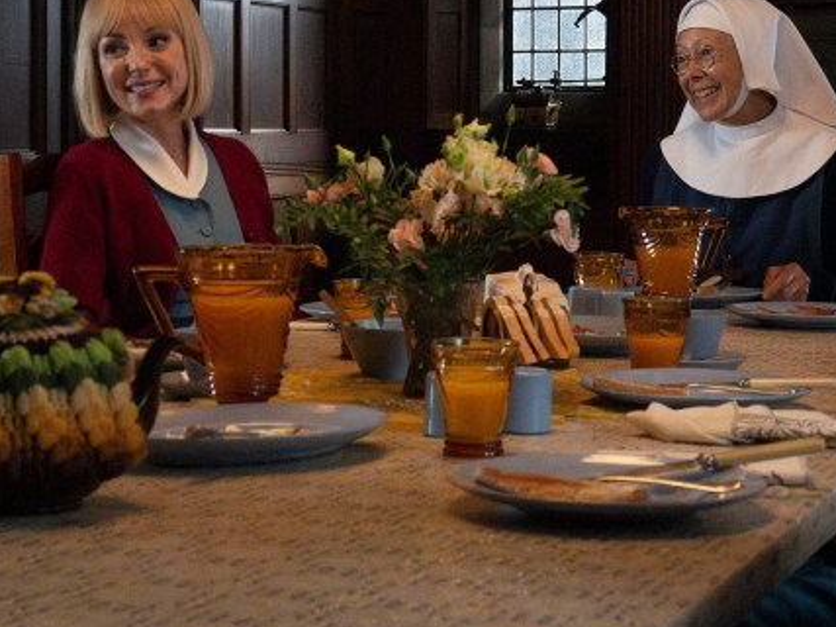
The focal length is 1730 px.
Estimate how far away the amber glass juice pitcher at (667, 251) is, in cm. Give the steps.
Edge pixels: (625, 224), (726, 224)
Actual size ≈ 14.9 cm
Apparent size = 726 - 625 = 101 px
Distance from the camera = focal length * actual size / apparent size = 1730 * 14.9 / 101 = 255.2 cm
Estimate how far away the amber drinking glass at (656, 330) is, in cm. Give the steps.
Edge pixels: (656, 294), (656, 368)
Actual size ≈ 9.0 cm
Apparent size = 368 - 294 = 74 px
Distance from the camera = focal length * actual size / apparent size = 1730 * 9.0 / 74 = 210.4 cm
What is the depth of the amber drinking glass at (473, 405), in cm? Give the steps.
Edge pixels: (474, 337), (474, 459)
Actual size ≈ 11.3 cm
Apparent size = 459 - 337 = 122 px
Distance from the camera = focal length * actual size / apparent size = 1730 * 11.3 / 122 = 160.2 cm
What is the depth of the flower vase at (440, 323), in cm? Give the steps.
Edge pixels: (420, 283), (420, 397)
Actual size ≈ 13.3 cm
Apparent size = 397 - 283 = 114 px
Distance from the camera = focal length * actual size / apparent size = 1730 * 13.3 / 114 = 201.8 cm
